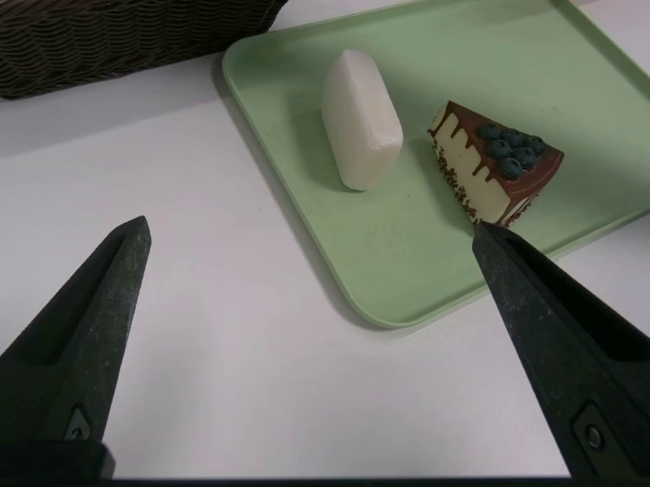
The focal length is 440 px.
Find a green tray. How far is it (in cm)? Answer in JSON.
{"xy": [510, 56], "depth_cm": 41.3}
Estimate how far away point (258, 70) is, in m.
0.365
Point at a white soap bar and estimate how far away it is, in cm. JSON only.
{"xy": [359, 116], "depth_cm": 28.2}
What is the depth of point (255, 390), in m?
0.255
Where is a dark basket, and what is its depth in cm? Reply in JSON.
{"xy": [34, 46], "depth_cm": 27.8}
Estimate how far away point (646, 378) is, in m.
0.071
